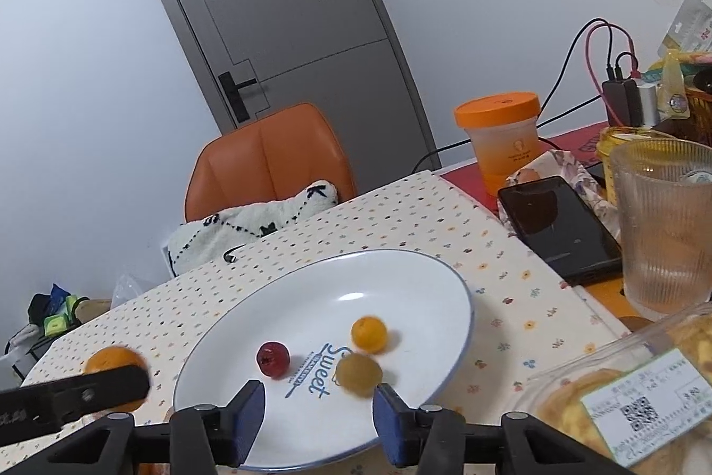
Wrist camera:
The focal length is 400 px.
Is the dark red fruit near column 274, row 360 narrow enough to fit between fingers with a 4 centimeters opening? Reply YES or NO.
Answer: YES.
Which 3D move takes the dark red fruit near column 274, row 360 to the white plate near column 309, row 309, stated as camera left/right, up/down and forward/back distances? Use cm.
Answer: Right: 2.4 centimeters / up: 3.4 centimeters / forward: 5.3 centimeters.
